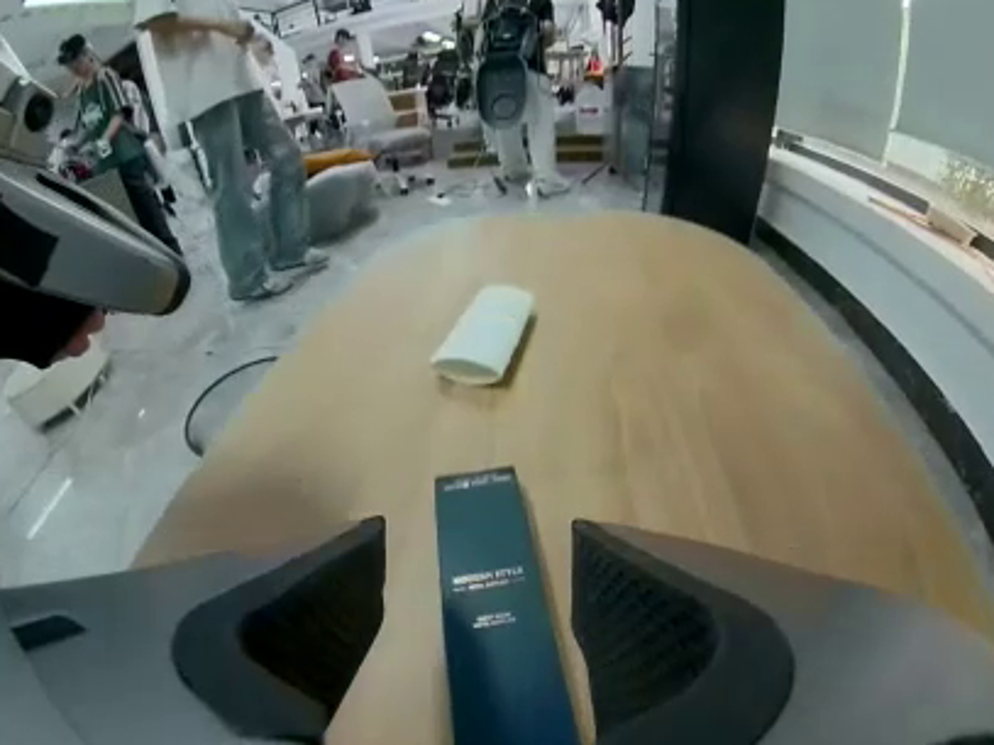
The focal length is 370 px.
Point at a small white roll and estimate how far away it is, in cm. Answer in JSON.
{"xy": [484, 333], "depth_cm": 27.2}
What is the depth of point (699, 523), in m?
0.162
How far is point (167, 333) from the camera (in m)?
1.294
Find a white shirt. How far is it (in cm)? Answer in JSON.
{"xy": [221, 74], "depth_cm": 93.7}
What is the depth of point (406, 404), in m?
0.252
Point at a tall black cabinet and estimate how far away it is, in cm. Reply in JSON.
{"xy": [716, 98], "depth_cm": 100.3}
